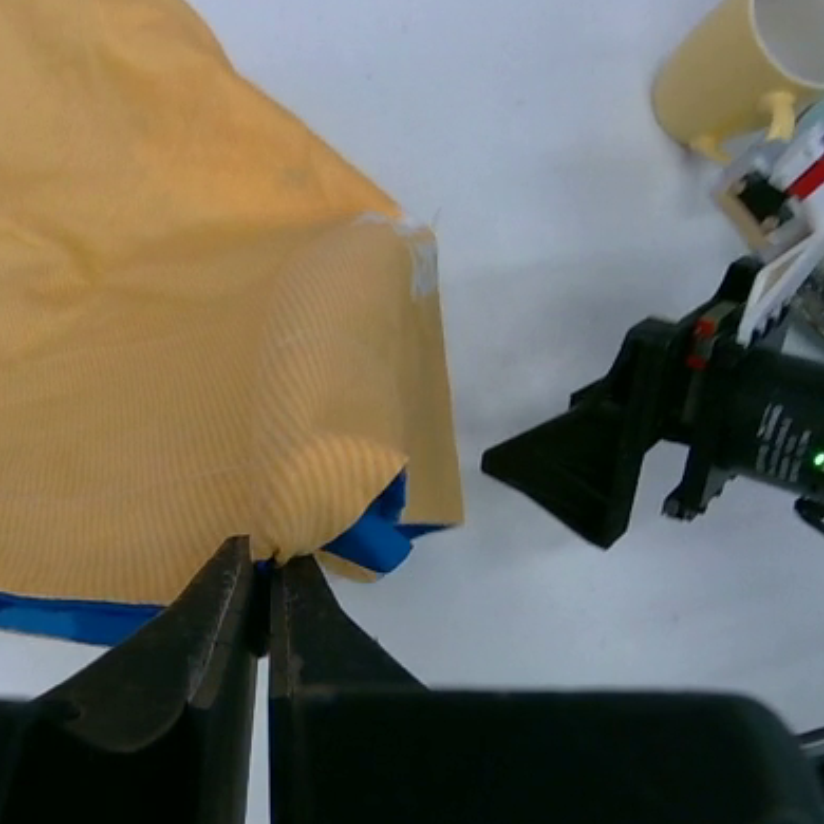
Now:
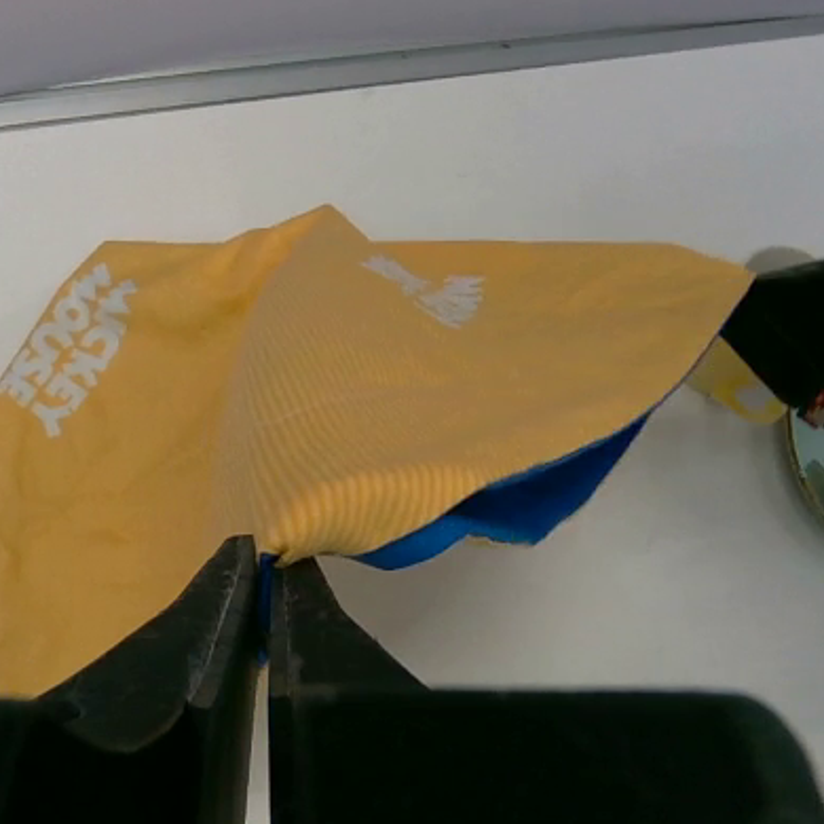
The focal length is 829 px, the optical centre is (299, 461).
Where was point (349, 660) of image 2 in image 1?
on the gripper
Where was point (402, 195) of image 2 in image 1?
out of view
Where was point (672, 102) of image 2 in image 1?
out of view
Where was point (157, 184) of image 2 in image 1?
out of view
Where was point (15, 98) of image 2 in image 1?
out of view
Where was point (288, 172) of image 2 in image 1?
out of view
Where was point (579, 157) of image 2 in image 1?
out of view
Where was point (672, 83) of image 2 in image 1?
out of view
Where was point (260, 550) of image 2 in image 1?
on the gripper
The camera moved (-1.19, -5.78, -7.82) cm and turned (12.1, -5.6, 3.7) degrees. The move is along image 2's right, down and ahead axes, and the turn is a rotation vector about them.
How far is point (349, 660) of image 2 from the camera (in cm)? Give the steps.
Match in image 1: it moves with the camera, so can't triangulate
Depth ≈ 8.9 cm
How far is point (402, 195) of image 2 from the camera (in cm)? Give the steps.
Match in image 1: out of view, so can't triangulate
Depth ≈ 64.4 cm
